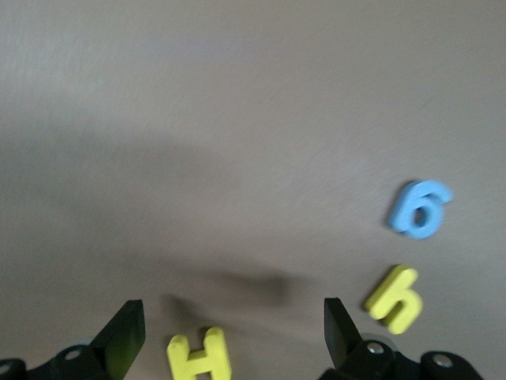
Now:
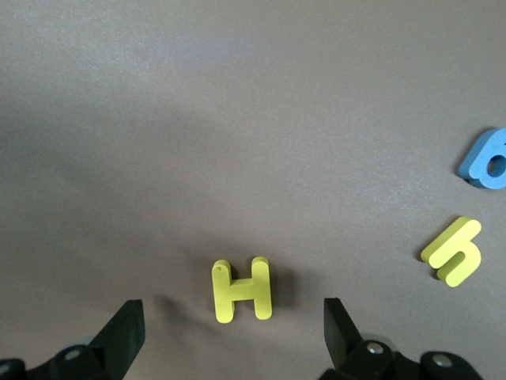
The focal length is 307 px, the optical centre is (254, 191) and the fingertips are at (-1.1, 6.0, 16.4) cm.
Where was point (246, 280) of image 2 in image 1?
[202, 354]
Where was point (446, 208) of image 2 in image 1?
[382, 258]
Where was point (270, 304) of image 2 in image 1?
[227, 374]
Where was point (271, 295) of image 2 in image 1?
[229, 363]
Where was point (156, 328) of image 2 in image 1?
out of view
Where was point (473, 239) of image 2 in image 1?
[412, 287]
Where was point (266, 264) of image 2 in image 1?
[220, 336]
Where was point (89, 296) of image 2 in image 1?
out of view
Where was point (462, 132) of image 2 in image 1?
[385, 187]
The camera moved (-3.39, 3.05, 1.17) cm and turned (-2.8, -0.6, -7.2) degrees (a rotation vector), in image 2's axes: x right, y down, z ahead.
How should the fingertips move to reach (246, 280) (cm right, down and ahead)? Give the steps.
Same point in image 1: (202, 354)
Lens distortion: small
With the camera's turn undone = (202, 354) rotated by (2.8, 0.6, 7.2) degrees = (188, 328)
Shift in x = 188 - 246 = -58 px
Pixels from centre = 188 - 254 = -66 px
Depth = (focal length * move right - pixels from centre * move ahead) / shift = (307 * (-3.39) - (-66) * 1.17) / (-58) = (-1040.73 - (-77.22)) / (-58) = -963.51 / (-58) = 16.6 cm
Right of the camera = (x - centre x) * depth / focal length = (246 - 254) * 16.6 / 307 = -0.4 cm
Down from the camera = (y - centre y) * depth / focal length = (280 - 191) * 16.6 / 307 = 4.8 cm
Offset = (right, down, depth) - fingertips = (-0.4, 4.8, 16.6) - (-1.1, 6.0, 16.4) = (0.7, -1.2, 0.2) cm
Would the fingertips close on that exact spot? maybe
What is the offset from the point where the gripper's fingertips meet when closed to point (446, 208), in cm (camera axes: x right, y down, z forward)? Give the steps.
Same point in image 1: (382, 258)
Lens distortion: small
With the camera's turn undone = (382, 258) rotated by (2.8, 0.6, 7.2) degrees = (376, 258)
Shift in x = 376 - 446 = -70 px
Pixels from centre = 376 - 254 = 122 px
Depth = (focal length * move right - pixels from centre * move ahead) / shift = (307 * (-3.39) - 122 * 1.17) / (-70) = (-1040.73 - 142.74) / (-70) = -1183.47 / (-70) = 16.9 cm
Right of the camera = (x - centre x) * depth / focal length = (446 - 254) * 16.9 / 307 = 10.6 cm
Down from the camera = (y - centre y) * depth / focal length = (208 - 191) * 16.9 / 307 = 0.9 cm
Offset = (right, down, depth) - fingertips = (10.6, 0.9, 16.9) - (-1.1, 6.0, 16.4) = (11.7, -5.1, 0.5) cm
Would the fingertips close on that exact spot? no
